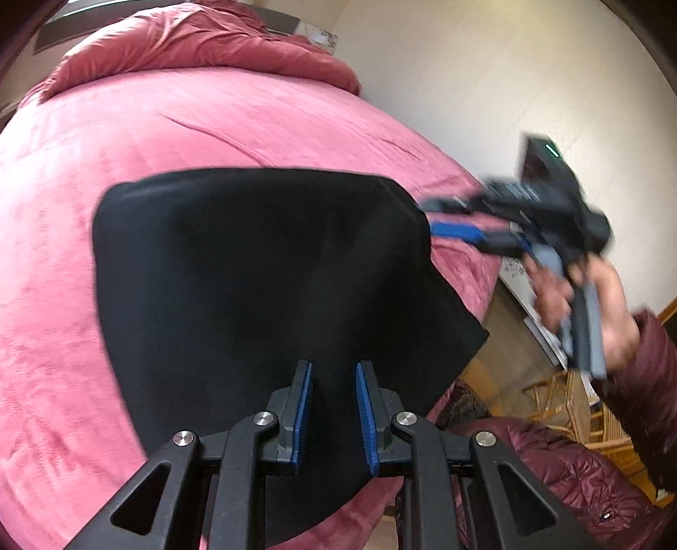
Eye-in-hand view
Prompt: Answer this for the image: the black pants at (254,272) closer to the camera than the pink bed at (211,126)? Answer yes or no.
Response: yes

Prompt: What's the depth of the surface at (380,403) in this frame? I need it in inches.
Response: roughly 3.4 in

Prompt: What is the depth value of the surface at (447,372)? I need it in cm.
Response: roughly 18.1 cm

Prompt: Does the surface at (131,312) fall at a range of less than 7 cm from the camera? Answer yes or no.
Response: no

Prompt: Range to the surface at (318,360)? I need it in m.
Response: roughly 0.143 m

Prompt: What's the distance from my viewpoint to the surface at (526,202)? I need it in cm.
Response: roughly 15.9 cm

